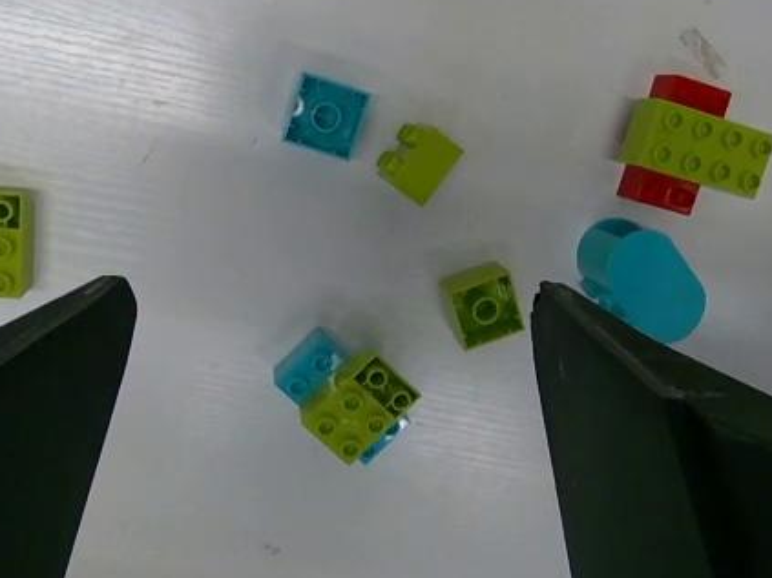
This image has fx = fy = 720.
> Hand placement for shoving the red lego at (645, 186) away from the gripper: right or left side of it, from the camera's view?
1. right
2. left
2
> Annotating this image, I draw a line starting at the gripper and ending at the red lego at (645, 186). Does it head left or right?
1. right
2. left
1
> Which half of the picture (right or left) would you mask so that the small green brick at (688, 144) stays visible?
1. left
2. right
1
